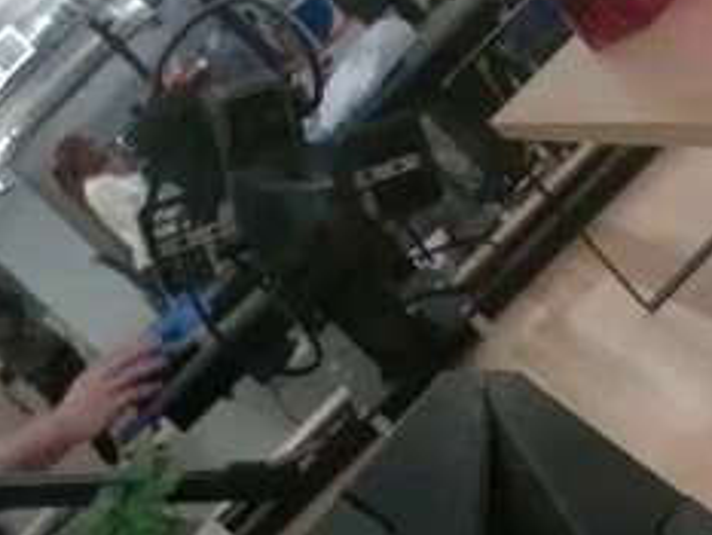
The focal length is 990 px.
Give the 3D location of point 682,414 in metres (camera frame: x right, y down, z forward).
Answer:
(0.158, 0.071, 0.477)

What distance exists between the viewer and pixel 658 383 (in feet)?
1.685

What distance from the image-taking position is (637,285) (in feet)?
2.045

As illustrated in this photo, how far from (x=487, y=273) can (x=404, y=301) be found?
76mm

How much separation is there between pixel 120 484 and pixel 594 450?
0.642 meters

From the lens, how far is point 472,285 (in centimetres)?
80.8

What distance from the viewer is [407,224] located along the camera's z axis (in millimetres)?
717

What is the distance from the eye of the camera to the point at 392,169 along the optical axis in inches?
25.96

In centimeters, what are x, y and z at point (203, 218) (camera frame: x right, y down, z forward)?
(-9.9, -3.2, 64.9)

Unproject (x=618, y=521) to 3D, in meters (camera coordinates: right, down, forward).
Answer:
(0.019, 0.018, 0.071)

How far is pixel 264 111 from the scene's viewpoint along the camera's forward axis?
668 millimetres

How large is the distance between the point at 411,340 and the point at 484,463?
2.258ft

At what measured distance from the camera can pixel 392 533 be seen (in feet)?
0.227

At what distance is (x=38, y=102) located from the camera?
3.545 m

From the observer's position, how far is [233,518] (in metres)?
0.788
